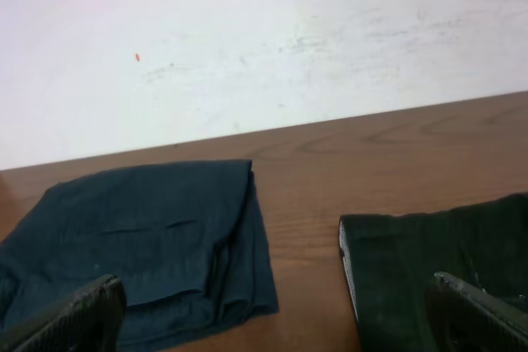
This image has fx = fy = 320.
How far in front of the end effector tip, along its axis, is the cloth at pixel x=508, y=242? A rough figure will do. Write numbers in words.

Sixteen centimetres

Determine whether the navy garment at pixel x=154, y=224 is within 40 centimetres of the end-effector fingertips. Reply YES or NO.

YES

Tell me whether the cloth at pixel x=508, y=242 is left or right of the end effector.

Right

